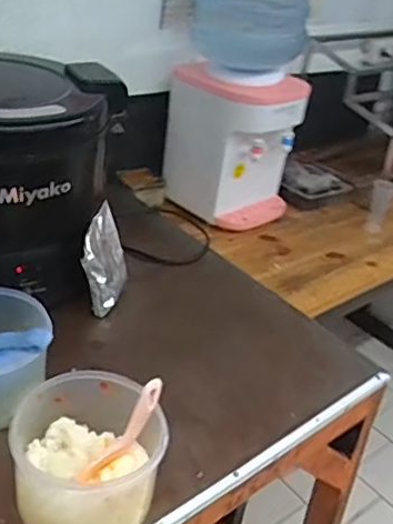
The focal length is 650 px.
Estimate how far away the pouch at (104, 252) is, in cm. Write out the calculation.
Endpoints: (106, 200), (101, 318)
Real size: about 20.5 cm
Apparent size = sqrt((106 - 101)^2 + (318 - 200)^2) = 118 px
Distance = focal length * real size / apparent size = 650 * 20.5 / 118 = 112.9 cm
